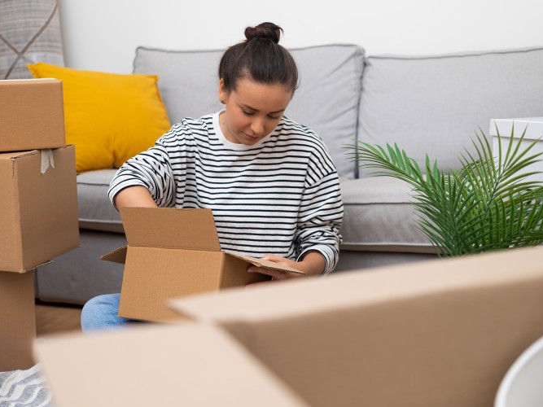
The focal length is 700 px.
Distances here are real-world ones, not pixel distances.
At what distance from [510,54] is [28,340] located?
66.6 inches

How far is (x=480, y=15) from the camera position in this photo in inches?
100

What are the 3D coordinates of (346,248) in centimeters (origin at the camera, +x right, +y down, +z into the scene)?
(20, 12, 187)

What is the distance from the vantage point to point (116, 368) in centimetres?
34

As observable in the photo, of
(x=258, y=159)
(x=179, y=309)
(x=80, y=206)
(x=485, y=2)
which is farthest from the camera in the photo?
(x=485, y=2)

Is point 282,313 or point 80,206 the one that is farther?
point 80,206

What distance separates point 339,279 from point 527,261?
135 mm

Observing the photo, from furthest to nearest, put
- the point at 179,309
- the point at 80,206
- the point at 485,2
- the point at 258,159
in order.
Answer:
1. the point at 485,2
2. the point at 80,206
3. the point at 258,159
4. the point at 179,309

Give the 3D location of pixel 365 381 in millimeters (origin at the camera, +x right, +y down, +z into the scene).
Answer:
(59, 112, 443)

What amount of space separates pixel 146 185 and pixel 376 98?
118 centimetres

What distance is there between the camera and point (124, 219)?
117 centimetres

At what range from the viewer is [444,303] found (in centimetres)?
44

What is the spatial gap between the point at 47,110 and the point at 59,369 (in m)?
1.35

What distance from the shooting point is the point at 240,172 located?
1505 mm

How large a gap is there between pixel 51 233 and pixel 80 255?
1.62 feet

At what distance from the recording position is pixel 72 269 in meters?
2.19

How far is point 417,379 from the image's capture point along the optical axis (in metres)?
0.46

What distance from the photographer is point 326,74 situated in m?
2.43

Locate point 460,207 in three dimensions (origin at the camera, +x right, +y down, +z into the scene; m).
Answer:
(0.36, 0.01, 1.35)

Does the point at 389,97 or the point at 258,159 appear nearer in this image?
the point at 258,159

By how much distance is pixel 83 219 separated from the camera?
6.98 ft

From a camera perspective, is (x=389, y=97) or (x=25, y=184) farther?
(x=389, y=97)

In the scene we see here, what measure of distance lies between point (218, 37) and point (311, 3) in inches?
15.9
